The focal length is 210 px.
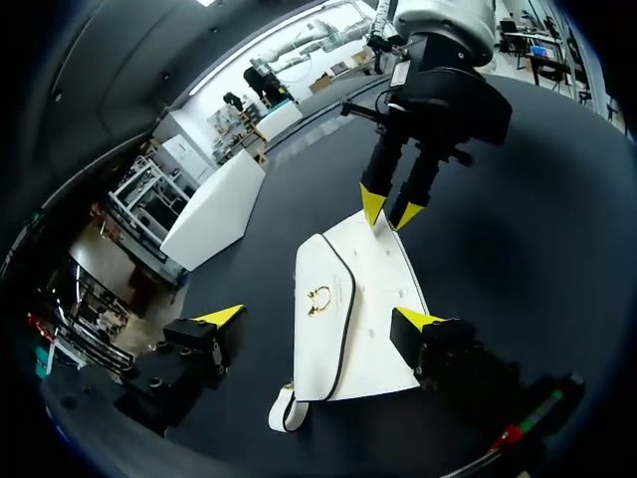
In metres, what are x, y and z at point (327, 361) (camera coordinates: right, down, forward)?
(0.008, 0.107, 0.160)

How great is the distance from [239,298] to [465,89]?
17.60 inches

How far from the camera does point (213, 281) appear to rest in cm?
49.9

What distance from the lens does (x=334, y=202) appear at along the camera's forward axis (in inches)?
16.21

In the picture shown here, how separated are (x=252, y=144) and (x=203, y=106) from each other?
1873 millimetres

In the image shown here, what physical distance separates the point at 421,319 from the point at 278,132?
1625mm

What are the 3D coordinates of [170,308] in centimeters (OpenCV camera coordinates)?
(-247.8, 118.7, 276.6)

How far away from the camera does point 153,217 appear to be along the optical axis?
2.65 meters

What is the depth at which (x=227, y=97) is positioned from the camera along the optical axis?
3979 mm

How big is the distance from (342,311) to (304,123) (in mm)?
1260

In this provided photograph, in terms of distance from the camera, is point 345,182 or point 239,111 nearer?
point 345,182

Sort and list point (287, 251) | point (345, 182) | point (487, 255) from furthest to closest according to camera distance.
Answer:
1. point (345, 182)
2. point (287, 251)
3. point (487, 255)

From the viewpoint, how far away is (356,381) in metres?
0.14

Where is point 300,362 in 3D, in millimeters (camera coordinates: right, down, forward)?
(-18, 122, 179)

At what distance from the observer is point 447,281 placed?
196 millimetres

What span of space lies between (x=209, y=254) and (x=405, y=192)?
592 millimetres

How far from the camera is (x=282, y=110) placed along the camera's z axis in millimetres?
1386

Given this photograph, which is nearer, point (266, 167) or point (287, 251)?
point (287, 251)

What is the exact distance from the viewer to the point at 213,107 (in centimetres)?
428.9

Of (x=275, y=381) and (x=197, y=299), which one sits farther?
(x=197, y=299)

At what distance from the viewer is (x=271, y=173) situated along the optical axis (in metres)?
0.79

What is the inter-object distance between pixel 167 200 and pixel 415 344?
423.2cm

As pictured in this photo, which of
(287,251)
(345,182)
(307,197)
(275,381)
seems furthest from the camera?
(307,197)
